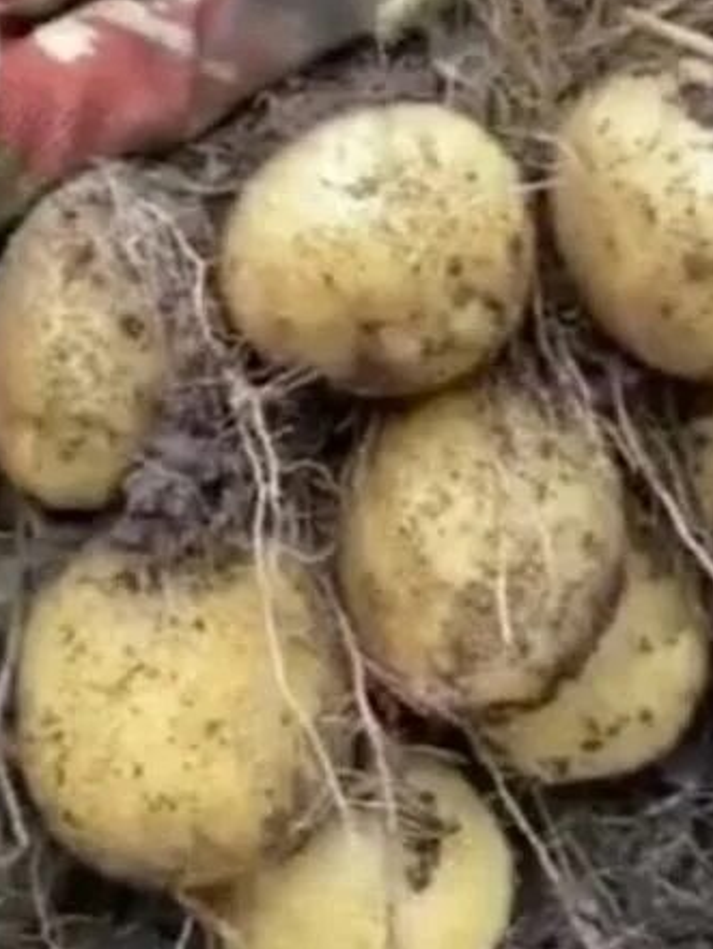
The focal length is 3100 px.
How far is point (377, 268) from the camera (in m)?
0.762
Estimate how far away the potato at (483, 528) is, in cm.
77.7
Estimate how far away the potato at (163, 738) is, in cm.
77.9
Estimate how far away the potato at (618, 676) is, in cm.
82.5
